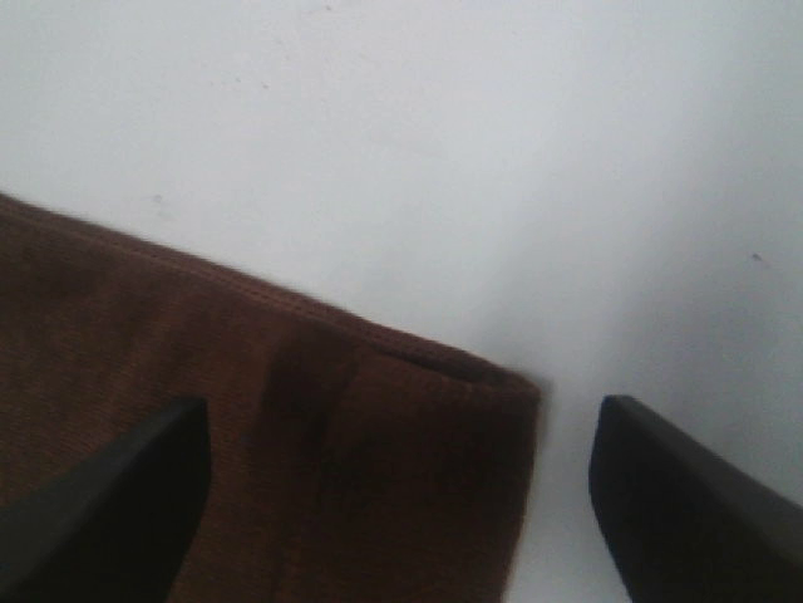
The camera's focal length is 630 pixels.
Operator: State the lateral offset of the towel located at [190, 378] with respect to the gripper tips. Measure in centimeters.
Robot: Just about 5.0 centimetres left.
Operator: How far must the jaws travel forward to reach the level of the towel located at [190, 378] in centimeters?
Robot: 3.3 centimetres forward.
